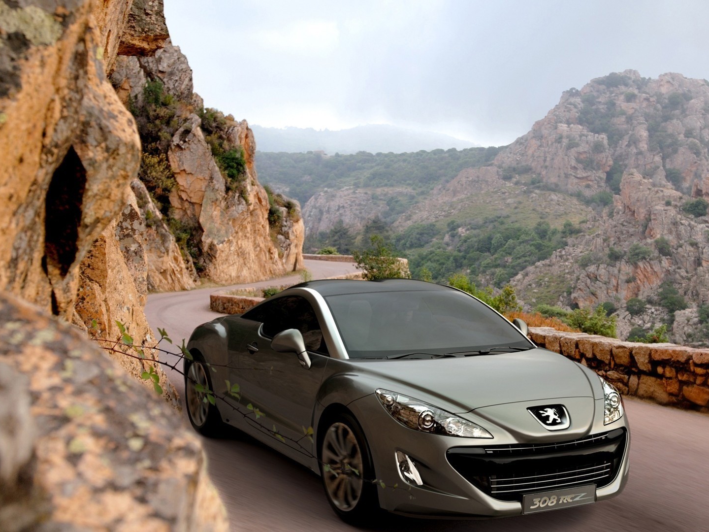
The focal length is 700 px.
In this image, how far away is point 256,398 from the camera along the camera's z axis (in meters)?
5.25

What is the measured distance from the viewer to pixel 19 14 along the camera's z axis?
2.40m

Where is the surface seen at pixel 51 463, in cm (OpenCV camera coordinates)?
(-61, 40, 147)

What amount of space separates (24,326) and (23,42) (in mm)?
1191

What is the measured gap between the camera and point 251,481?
15.9 ft

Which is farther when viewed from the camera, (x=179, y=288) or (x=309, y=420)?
(x=179, y=288)

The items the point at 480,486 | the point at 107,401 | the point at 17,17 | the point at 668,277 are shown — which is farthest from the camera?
the point at 668,277

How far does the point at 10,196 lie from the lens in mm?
2396

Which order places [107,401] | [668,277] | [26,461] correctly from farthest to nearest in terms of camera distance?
[668,277] > [107,401] > [26,461]

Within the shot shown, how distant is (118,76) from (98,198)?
3656 cm

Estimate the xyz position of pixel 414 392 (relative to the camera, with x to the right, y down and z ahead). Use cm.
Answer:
(33, 70, 385)

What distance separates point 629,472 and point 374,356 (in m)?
2.31

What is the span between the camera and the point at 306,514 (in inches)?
166

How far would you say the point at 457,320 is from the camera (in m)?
5.21

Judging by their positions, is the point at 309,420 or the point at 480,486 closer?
the point at 480,486

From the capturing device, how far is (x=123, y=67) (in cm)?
3750

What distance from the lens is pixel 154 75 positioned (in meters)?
40.6

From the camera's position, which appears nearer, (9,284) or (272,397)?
(9,284)

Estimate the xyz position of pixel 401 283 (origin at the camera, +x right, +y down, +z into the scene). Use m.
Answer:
(0.38, 0.14, 5.61)

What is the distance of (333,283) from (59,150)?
118 inches

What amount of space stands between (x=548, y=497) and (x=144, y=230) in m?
29.4

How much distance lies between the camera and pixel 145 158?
3660cm

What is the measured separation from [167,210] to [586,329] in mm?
26040
